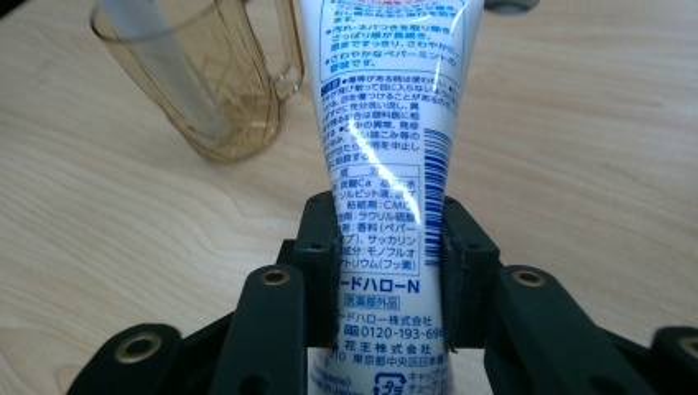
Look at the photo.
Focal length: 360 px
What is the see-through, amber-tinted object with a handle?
It is a clear plastic-looking cup or mug.
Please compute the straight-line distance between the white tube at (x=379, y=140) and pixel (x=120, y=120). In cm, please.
29.3 cm.
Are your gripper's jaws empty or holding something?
They are holding something between them.
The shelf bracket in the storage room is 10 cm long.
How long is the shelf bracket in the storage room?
10 cm
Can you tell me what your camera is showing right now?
Two black gripper jaws are holding a white toothpaste tube printed with blue Japanese text, with a transparent amber cup behind it on a light wood-grain surface.
